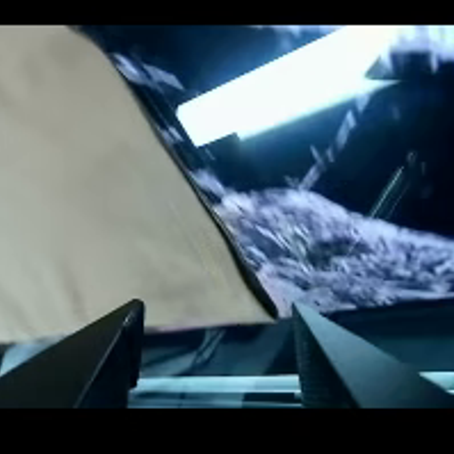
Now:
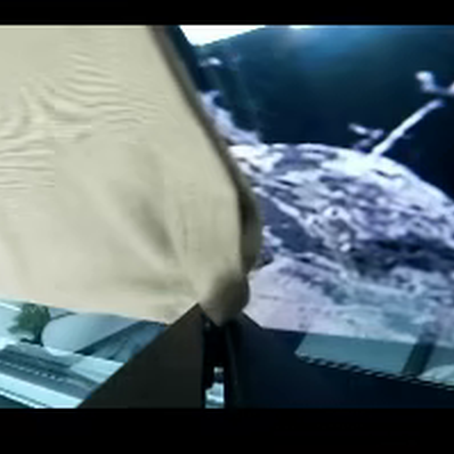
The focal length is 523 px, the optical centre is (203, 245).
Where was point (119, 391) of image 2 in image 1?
on the gripper
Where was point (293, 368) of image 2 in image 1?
on the gripper
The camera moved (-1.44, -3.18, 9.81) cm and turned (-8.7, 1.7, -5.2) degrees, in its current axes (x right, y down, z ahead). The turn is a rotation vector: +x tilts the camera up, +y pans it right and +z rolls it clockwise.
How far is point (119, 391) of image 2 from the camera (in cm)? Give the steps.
Same point in image 1: it moves with the camera, so can't triangulate
Depth ≈ 13.3 cm
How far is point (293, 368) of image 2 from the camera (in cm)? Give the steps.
Same point in image 1: it moves with the camera, so can't triangulate
Depth ≈ 13.9 cm
